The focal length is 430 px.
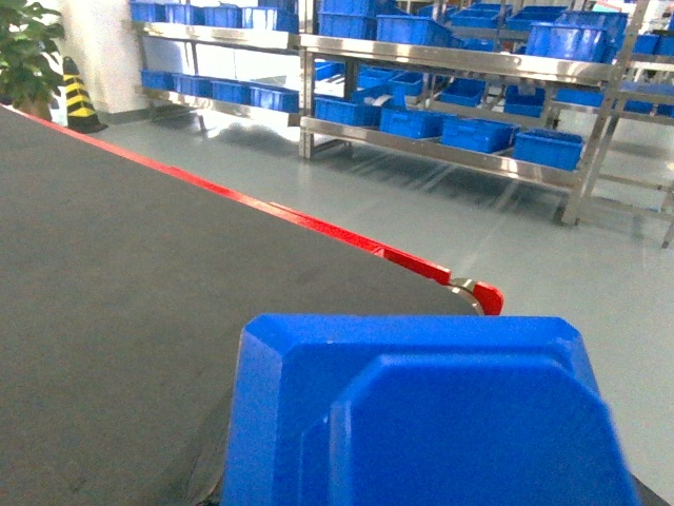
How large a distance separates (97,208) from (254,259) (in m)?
0.297

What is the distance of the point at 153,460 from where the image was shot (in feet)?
0.957

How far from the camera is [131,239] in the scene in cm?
56.4

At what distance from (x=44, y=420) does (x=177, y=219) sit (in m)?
0.359

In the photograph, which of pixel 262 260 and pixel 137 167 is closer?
pixel 262 260

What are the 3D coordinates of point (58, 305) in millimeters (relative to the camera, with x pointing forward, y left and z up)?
(433, 294, -42)

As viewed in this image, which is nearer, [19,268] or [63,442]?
[63,442]

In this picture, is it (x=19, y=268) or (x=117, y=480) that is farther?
(x=19, y=268)

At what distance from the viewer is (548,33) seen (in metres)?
2.172

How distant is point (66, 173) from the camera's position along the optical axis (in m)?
0.762

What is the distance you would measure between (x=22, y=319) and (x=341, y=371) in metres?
0.464

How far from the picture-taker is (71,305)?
1.425ft

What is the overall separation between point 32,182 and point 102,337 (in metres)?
0.487

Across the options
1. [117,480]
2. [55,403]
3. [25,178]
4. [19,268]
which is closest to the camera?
[117,480]

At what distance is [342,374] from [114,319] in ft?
1.367

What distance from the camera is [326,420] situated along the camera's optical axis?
6.1cm

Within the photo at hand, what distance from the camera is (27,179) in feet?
2.390

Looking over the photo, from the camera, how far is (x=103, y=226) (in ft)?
1.951

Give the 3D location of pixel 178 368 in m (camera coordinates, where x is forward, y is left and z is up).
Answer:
(0.368, 0.145, -0.090)

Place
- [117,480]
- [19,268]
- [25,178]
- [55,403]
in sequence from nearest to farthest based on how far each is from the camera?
[117,480] → [55,403] → [19,268] → [25,178]

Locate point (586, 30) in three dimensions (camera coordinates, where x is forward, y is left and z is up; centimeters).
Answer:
(208.7, -117.9, 115.7)

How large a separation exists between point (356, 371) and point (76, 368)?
0.376 meters

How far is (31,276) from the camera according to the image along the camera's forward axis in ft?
1.559
